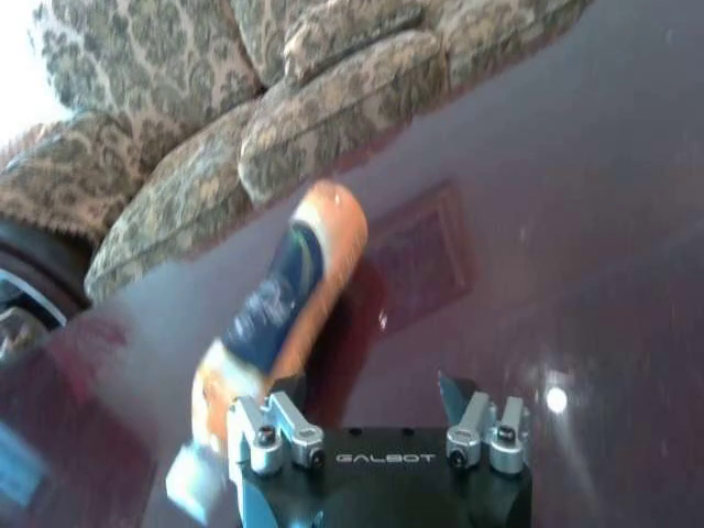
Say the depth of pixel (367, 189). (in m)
roughly 0.475 m
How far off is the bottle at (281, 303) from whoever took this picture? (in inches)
roughly 12.2 in
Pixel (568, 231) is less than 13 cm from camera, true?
no
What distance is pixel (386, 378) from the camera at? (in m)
roughly 0.285 m
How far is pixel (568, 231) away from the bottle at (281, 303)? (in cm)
roughly 24.6 cm
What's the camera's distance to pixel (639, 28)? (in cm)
roughly 42.5 cm
